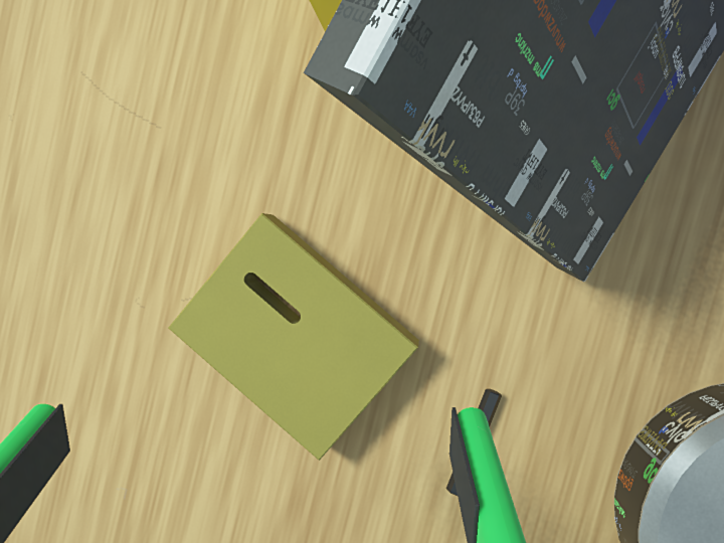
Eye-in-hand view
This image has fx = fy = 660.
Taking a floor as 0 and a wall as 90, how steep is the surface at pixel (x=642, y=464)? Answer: approx. 90 deg
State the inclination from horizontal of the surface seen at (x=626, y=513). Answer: approx. 90 deg
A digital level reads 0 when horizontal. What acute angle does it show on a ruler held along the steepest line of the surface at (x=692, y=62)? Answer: approx. 61 deg
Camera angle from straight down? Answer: approx. 7 deg
